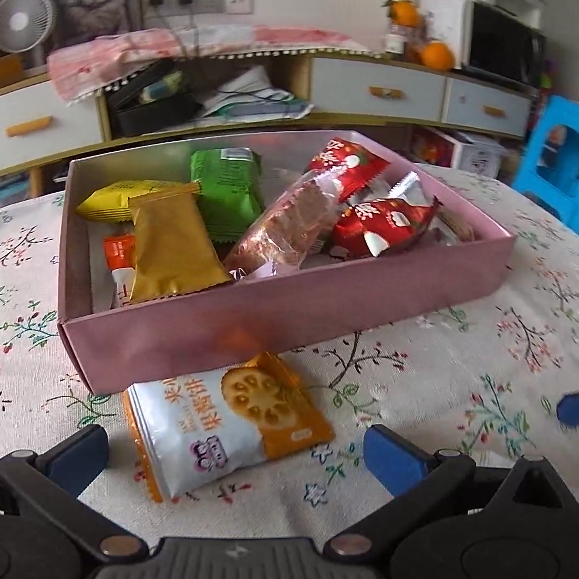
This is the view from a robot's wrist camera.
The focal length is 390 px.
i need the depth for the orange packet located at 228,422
142mm
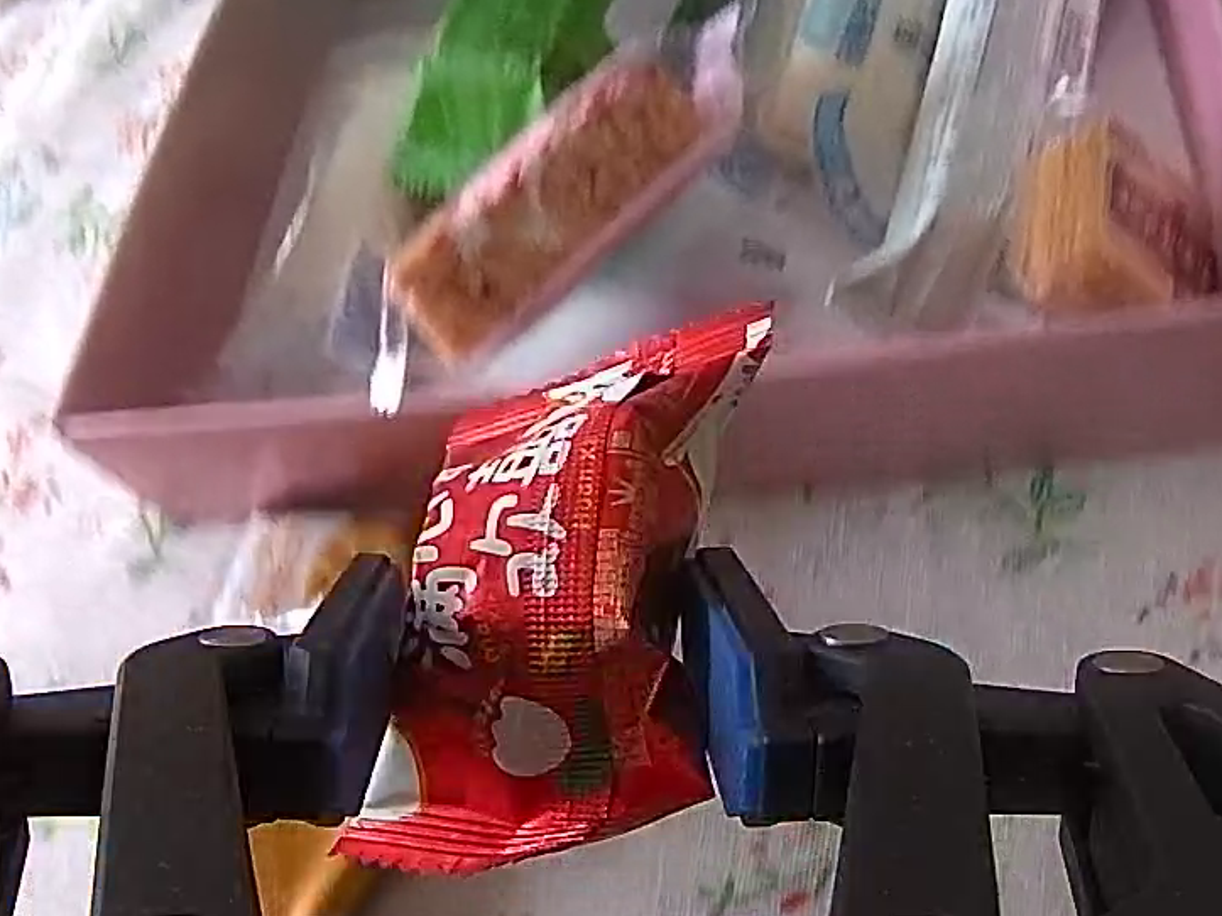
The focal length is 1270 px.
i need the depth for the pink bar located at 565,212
247mm
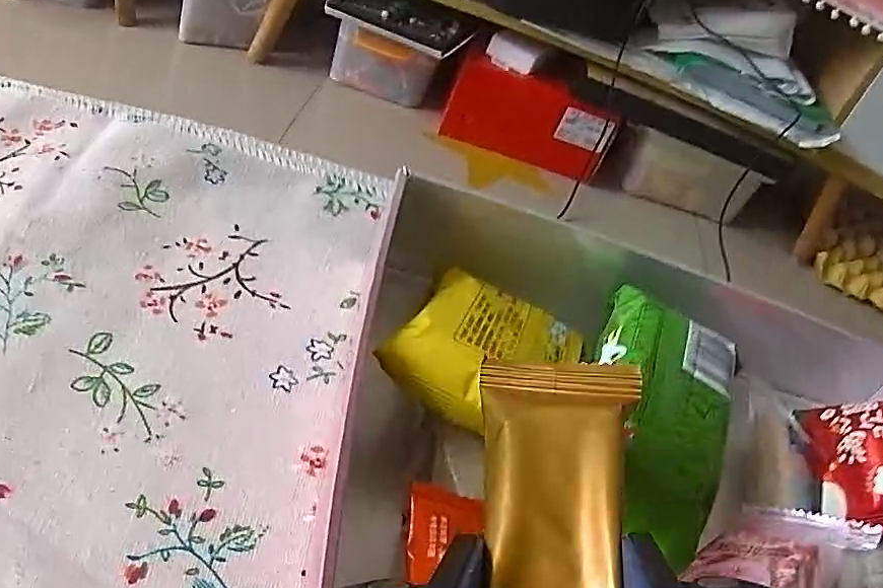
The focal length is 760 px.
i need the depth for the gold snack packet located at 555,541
146mm
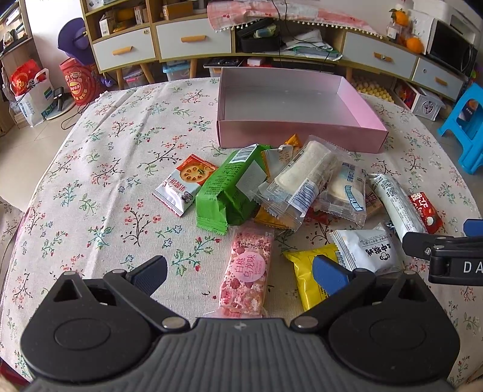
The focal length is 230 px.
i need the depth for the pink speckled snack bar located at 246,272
182mm
